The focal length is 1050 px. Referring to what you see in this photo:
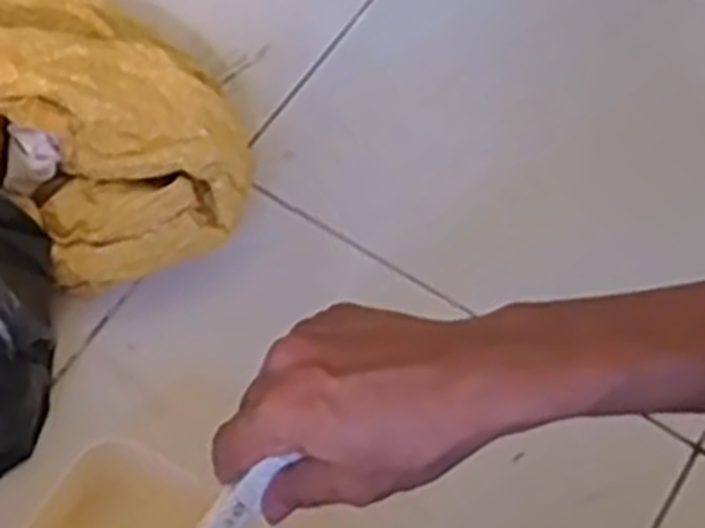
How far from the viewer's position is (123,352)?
76.0cm

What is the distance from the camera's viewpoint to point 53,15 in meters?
0.826

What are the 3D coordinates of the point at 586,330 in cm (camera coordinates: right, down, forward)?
(8.7, 2.7, 43.9)

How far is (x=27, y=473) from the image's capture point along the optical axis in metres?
0.720

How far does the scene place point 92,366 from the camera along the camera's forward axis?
750 millimetres

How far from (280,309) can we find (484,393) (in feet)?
1.176

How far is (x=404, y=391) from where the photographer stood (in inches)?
17.40

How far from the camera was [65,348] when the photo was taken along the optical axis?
0.775 m

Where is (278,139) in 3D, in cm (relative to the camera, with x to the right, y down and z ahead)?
(-6.4, -10.0, 86.7)

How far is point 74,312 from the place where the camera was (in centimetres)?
78.4

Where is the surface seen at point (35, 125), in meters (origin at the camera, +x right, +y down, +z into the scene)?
(-0.236, -0.105, 0.762)

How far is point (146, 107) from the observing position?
79.6cm

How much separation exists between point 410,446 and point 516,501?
13.70 inches

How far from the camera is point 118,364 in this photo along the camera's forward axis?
0.753 m
